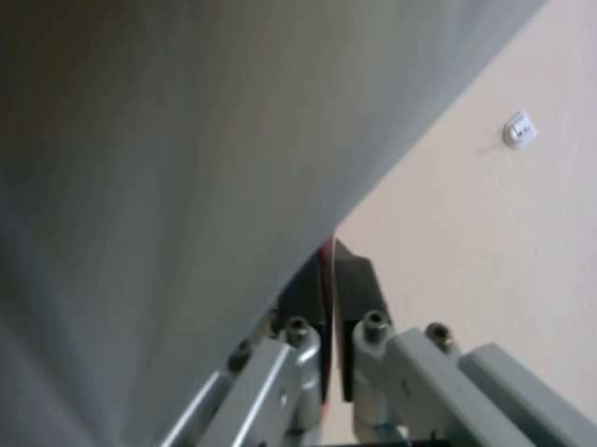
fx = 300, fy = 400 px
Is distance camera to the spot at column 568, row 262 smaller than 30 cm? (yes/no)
no
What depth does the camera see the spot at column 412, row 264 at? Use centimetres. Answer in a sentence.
The distance from the camera to the spot at column 412, row 264 is 58.3 cm.
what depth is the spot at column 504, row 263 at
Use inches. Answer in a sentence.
From the viewpoint of this photo, the spot at column 504, row 263 is 22.2 in away.
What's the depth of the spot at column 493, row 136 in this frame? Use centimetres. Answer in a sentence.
The distance from the camera to the spot at column 493, row 136 is 57.9 cm.
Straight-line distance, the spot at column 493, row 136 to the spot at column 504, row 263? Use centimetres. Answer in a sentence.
Measured in 3D, the distance from the spot at column 493, row 136 to the spot at column 504, row 263 is 18.4 cm.
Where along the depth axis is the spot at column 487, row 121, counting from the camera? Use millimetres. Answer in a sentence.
The spot at column 487, row 121 is at a depth of 581 mm.
